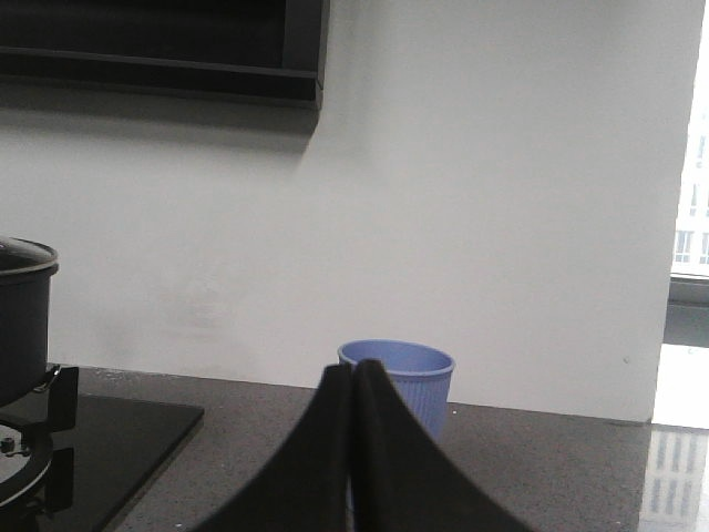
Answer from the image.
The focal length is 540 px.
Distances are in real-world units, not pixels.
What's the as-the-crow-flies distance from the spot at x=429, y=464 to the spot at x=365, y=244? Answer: The vector from the spot at x=429, y=464 to the spot at x=365, y=244 has a length of 52.0 centimeters.
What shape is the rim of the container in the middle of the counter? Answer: Round, like a circle
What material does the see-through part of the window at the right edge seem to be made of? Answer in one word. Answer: Glass
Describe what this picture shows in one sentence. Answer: A kitchen counter with a ribbed blue cup-like container, a dark pot by a stove on the left, a pale wall behind, and dark gripper fingers in the foreground.
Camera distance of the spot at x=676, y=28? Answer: The spot at x=676, y=28 has a depth from the camera of 54.2 centimeters.
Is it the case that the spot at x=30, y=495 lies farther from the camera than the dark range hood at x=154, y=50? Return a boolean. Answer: False
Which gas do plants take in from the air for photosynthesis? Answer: Plants take in carbon dioxide for photosynthesis.
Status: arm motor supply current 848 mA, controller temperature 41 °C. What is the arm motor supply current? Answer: The arm motor supply current is 848 mA.
